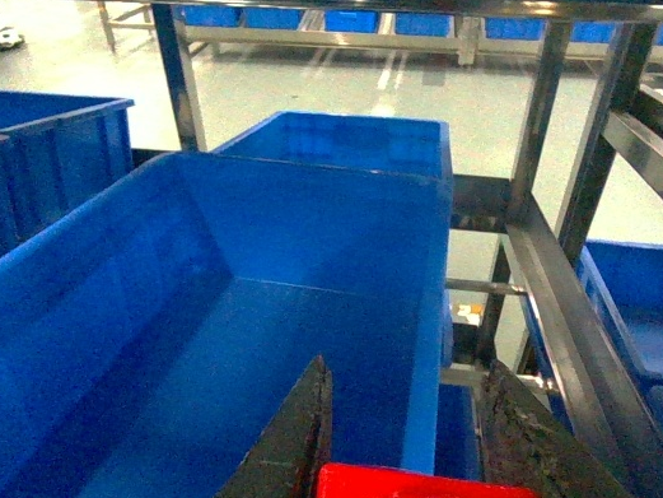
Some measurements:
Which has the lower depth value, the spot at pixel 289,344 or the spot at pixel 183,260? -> the spot at pixel 289,344
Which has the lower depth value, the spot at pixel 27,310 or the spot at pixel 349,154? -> the spot at pixel 27,310
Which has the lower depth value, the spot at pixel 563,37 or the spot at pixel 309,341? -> the spot at pixel 309,341
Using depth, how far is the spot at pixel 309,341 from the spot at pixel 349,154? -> 52.9 centimeters
